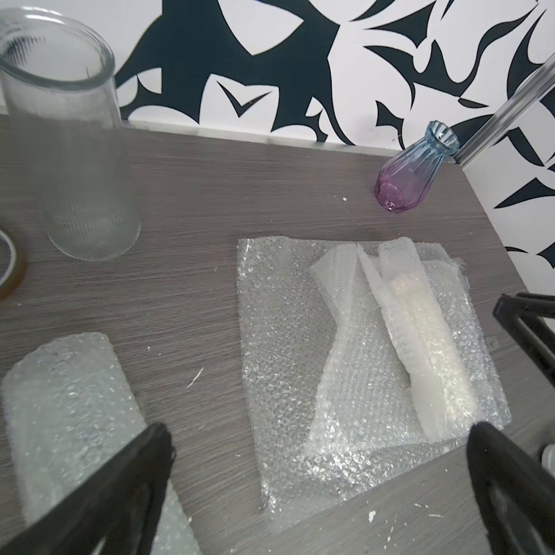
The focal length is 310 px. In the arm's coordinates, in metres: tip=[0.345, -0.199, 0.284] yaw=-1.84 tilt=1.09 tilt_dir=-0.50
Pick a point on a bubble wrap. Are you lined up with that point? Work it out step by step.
Bubble wrap: at (276, 335)
Where the gripper would land if it went straight down: (202, 469)
Offset right in the picture: about 0.062 m
Offset up in the picture: about 0.134 m
Picture right, in the arm's axes = (cos(yaw), sin(yaw)) = (cos(-1.84), sin(-1.84)) = (-0.266, -0.964)
Picture up, in the arm's axes = (-sin(yaw), cos(yaw)) = (0.964, -0.266)
Move = offset right * picture right + offset up * picture up = 0.062 * (-0.266, -0.964) + 0.134 * (0.964, -0.266) = (0.113, -0.095) m
Goal = tip + move = (0.345, -0.199) + (0.113, -0.095) = (0.458, -0.294) m
Distance to move = sqrt(0.113^2 + (-0.095)^2) = 0.148 m
Lined up (within 0.02 m)? 0.148 >= 0.02, so no
